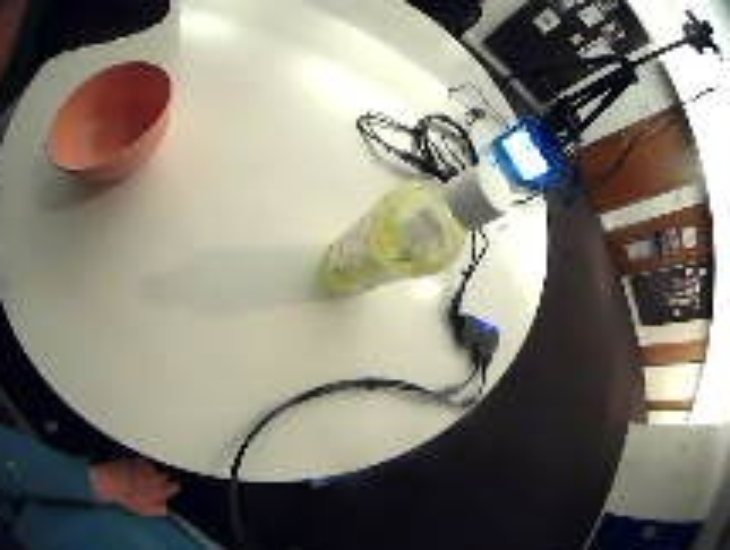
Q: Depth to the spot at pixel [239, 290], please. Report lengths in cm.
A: It's about 24.3 cm away.
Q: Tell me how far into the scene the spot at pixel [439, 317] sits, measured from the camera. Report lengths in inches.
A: Maybe 14.1 in.
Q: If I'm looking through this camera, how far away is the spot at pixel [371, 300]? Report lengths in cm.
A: It's 31.4 cm away.
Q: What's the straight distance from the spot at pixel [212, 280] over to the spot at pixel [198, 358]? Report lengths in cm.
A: I'd say 7.8 cm.
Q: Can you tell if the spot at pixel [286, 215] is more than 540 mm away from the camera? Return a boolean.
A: False
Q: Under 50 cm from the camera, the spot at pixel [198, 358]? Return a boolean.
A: True
